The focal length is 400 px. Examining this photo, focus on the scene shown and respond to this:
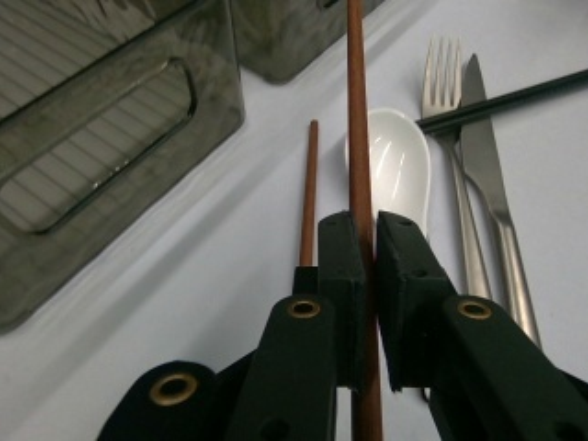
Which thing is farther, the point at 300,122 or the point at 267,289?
the point at 300,122

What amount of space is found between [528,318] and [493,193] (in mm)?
64

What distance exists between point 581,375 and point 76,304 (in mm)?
209

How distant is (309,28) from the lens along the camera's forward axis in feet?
0.737

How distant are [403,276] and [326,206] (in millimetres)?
122

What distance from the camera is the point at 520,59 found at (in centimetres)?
25.4

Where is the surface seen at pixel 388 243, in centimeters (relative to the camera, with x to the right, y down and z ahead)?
(2.1, 0.5, 8.7)

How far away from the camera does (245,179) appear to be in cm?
20.4

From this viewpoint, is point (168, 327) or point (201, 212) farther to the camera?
point (201, 212)

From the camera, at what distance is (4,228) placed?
0.136 meters

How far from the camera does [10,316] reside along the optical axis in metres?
0.159

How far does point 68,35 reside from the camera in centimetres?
25.6

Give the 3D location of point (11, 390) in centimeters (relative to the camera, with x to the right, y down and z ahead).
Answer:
(-10.3, 6.2, 15.5)

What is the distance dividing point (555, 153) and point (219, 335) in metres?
0.203

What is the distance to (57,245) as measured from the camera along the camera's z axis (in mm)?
158

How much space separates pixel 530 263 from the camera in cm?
17.8

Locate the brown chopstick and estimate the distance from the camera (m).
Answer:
(359, 138), 0.129 m

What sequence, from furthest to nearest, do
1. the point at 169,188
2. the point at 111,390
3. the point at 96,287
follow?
the point at 169,188
the point at 96,287
the point at 111,390
